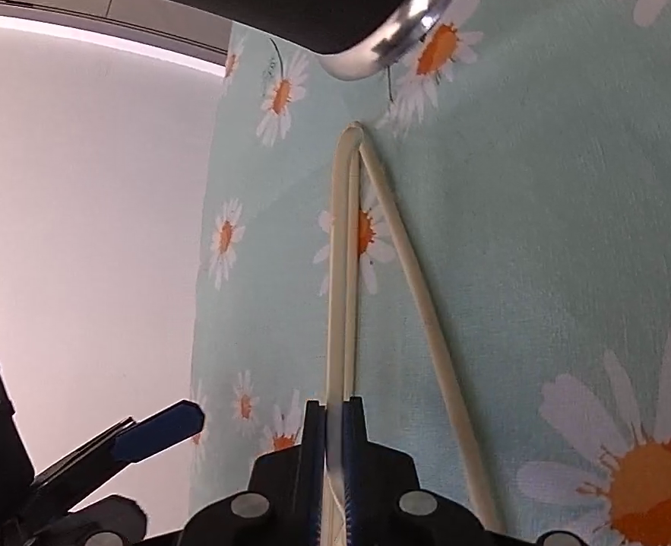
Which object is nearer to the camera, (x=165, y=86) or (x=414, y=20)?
(x=414, y=20)

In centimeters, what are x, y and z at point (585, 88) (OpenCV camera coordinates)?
(6.2, -4.7, 9.8)

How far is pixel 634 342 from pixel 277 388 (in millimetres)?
159

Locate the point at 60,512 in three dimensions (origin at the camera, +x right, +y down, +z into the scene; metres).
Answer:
(-0.148, 0.126, 0.193)

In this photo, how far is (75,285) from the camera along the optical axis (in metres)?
1.21

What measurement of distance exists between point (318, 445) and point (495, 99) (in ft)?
0.35

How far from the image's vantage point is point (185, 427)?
8.70 inches

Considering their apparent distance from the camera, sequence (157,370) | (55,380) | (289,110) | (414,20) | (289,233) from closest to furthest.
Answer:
1. (414,20)
2. (289,233)
3. (289,110)
4. (55,380)
5. (157,370)

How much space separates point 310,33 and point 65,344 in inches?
50.37

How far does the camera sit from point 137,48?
4.643 feet

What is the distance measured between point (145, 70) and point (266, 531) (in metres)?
1.70

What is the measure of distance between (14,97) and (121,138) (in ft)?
1.36

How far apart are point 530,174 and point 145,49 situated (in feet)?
5.54

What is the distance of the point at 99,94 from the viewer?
1.34 metres

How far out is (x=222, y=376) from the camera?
26.9cm

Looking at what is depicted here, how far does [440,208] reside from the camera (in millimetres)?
138

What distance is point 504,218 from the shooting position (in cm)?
11.7

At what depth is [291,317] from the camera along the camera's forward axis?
0.680 feet

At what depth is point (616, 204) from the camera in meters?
0.09

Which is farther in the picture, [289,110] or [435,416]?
[289,110]

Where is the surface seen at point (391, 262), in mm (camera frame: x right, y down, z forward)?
(19, -3, 154)

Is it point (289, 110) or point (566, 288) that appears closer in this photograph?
point (566, 288)

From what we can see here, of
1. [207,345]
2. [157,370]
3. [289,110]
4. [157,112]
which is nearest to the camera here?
[289,110]
